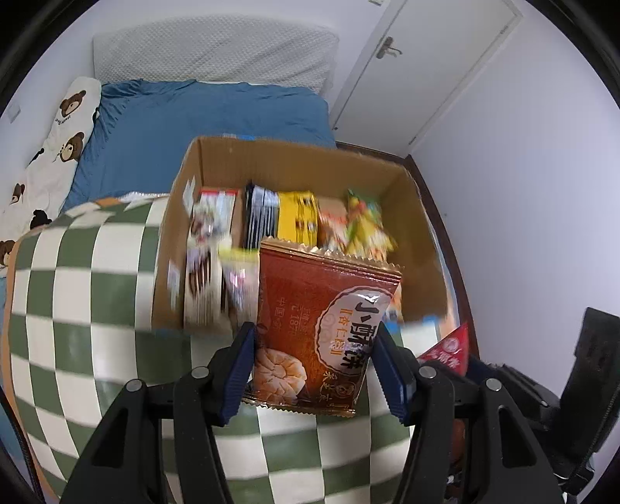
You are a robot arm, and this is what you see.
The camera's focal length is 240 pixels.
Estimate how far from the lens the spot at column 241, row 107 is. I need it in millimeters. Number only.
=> 1003
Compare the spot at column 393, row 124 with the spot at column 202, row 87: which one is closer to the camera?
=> spot at column 202, row 87
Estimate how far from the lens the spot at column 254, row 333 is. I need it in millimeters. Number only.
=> 105
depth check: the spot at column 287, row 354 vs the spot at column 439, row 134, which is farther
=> spot at column 439, row 134
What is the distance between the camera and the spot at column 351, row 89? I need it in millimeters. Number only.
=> 1374
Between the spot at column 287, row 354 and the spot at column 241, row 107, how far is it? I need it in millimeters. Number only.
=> 1269
